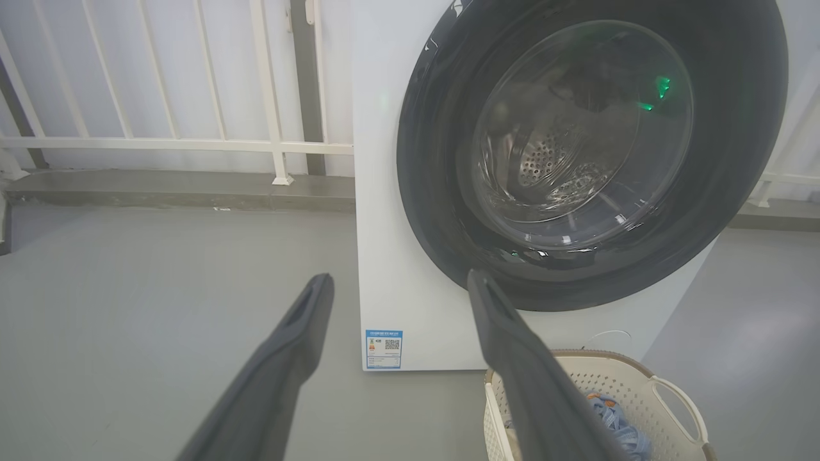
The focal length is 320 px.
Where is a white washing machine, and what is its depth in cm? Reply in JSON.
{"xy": [567, 120], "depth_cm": 43.5}
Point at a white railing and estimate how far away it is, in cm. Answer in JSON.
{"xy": [78, 139], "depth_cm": 114.2}
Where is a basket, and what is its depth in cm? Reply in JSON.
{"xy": [605, 372], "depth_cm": 55.2}
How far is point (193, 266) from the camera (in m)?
0.91
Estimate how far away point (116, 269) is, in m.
0.88
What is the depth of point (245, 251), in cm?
99.4
